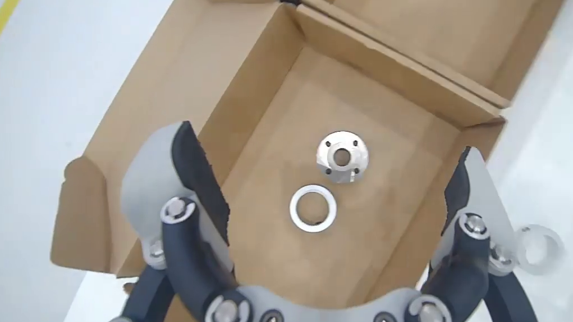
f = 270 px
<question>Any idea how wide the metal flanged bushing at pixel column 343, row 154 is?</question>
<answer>About 5.5 centimetres.</answer>
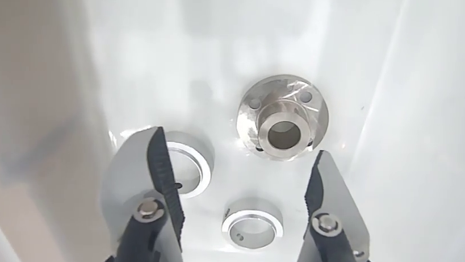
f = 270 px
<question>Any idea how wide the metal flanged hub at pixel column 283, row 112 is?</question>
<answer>About 5.5 centimetres.</answer>
